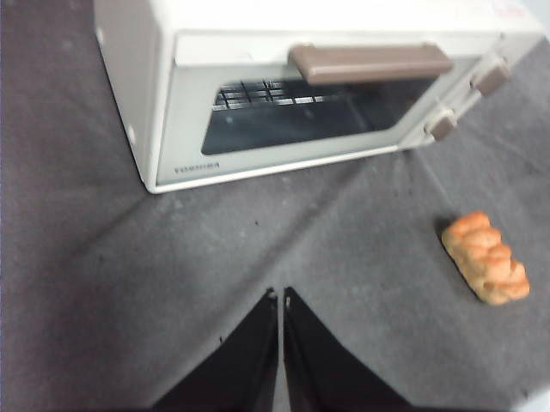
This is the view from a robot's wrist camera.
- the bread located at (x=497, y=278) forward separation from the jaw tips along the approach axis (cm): 25.0
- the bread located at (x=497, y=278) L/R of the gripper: right
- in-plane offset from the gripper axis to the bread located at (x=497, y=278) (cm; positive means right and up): (23.0, -14.7)
